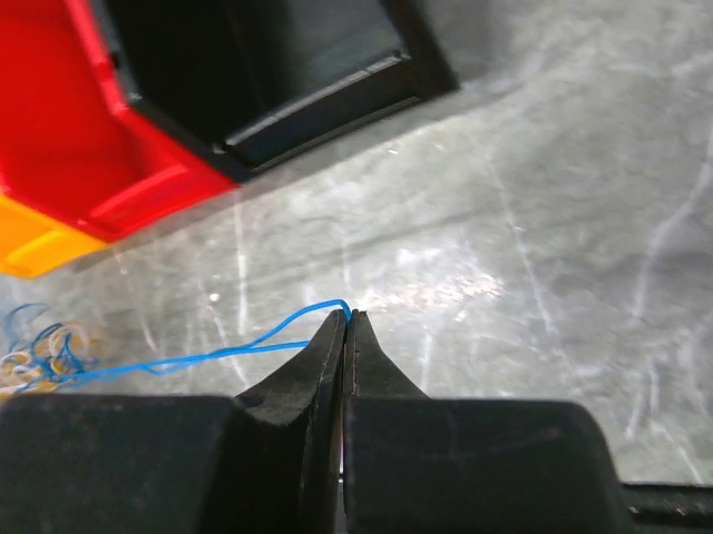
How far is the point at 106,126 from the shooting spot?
0.283 m

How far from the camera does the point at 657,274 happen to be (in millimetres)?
179

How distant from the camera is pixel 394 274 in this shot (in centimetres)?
23.3

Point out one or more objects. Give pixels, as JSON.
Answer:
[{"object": "blue wire", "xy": [167, 365]}]

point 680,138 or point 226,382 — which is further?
point 226,382

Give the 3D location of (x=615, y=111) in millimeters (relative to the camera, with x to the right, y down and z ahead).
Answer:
(99, -60, 171)

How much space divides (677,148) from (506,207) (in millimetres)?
67

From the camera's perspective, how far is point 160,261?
31.3 centimetres

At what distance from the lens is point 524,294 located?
205mm

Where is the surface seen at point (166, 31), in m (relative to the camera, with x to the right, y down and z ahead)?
(-0.089, -0.104, 0.194)

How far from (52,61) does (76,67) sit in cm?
1.3

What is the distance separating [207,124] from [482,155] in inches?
5.04

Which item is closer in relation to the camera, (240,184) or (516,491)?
(516,491)

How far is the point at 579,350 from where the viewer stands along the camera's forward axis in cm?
20.1

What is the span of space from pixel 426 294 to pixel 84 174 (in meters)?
0.220

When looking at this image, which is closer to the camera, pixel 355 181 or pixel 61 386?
pixel 355 181

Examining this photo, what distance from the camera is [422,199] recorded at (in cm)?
21.5

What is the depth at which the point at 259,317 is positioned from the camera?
28.4 cm
